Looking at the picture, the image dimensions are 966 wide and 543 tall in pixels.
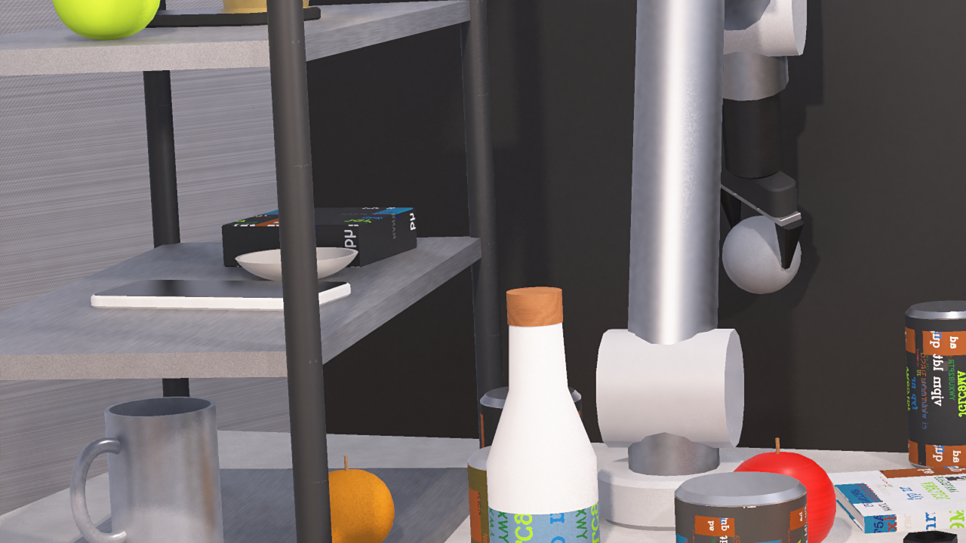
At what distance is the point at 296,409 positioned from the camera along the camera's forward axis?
1.58 m

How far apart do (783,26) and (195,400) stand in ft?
2.05

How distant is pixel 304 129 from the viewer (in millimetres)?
1560

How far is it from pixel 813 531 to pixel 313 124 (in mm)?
906

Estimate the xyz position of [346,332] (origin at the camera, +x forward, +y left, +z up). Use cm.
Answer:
(167.8, 8.2, -3.7)

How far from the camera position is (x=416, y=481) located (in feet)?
6.80

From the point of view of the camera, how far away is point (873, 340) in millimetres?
2413

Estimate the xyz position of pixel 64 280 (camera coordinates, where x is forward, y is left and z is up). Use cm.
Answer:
(430.6, 64.7, -1.3)

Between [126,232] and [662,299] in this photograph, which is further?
[126,232]

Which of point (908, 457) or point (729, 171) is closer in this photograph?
point (908, 457)

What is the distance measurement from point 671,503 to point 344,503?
0.25 meters

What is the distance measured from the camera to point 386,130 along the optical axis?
2560mm

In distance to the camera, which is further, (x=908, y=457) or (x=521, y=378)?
(x=908, y=457)

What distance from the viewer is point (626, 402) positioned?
194.3 cm

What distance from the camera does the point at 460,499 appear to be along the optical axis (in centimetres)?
200.3

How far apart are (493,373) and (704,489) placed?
1.817ft

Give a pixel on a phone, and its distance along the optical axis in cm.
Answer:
(207, 295), 177.3 cm

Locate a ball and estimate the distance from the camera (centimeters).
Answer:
(757, 256), 233.8 centimeters

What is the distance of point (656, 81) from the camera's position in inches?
78.35
